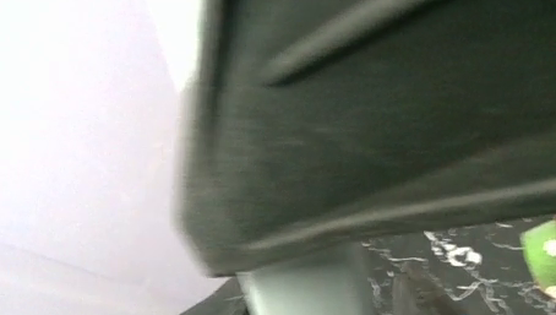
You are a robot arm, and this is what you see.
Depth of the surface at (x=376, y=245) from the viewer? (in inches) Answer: 27.5 in.
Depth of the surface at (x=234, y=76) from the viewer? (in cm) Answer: 6.9 cm.
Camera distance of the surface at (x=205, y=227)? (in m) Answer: 0.081 m.
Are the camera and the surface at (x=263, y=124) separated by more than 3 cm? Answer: Yes.
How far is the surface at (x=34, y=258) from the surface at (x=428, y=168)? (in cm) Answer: 62.4 cm.
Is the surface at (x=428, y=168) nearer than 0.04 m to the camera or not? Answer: No.
